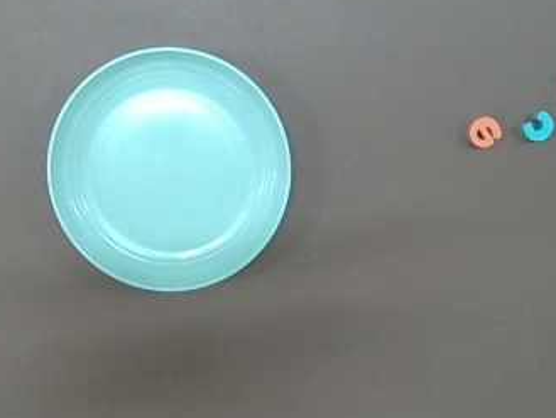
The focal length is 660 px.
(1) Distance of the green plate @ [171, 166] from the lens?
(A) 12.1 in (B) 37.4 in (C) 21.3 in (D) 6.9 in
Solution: (C) 21.3 in
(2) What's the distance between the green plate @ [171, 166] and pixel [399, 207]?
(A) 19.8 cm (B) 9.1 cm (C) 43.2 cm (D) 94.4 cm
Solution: (A) 19.8 cm
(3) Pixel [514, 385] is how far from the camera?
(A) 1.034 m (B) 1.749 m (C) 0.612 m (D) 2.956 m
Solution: (C) 0.612 m
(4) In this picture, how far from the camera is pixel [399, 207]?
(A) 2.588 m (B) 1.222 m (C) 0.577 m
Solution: (C) 0.577 m
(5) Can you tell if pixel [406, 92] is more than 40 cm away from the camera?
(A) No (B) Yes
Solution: (B) Yes
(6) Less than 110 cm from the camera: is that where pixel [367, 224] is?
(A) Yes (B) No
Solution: (A) Yes
